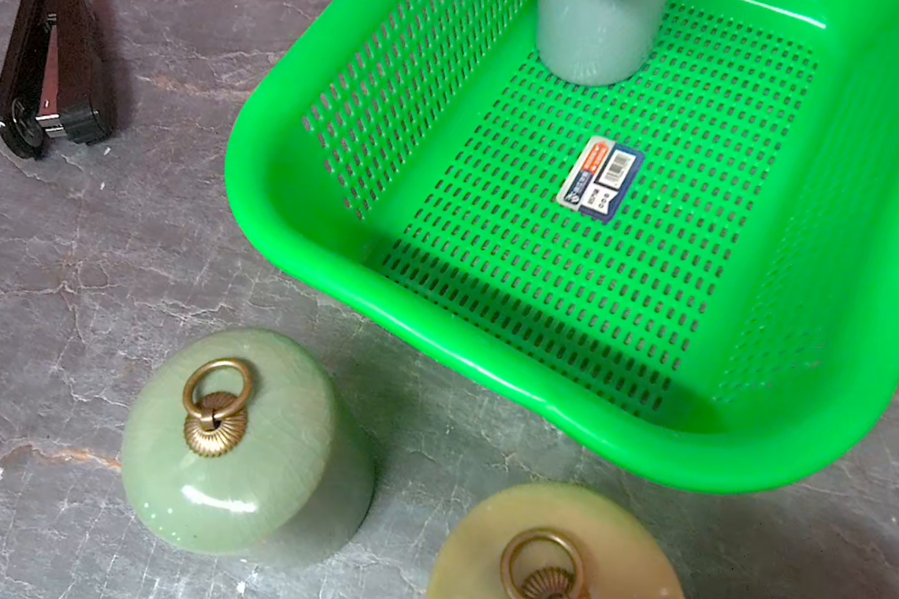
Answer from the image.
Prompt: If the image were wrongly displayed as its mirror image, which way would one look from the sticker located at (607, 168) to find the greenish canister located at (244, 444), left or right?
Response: right

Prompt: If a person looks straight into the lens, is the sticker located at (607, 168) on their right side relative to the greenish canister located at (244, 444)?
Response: no

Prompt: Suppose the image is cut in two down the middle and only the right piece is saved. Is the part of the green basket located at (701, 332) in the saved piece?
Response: yes

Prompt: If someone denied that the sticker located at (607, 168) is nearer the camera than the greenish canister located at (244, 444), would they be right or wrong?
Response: right

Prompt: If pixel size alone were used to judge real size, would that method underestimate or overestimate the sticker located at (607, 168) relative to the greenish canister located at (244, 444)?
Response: underestimate

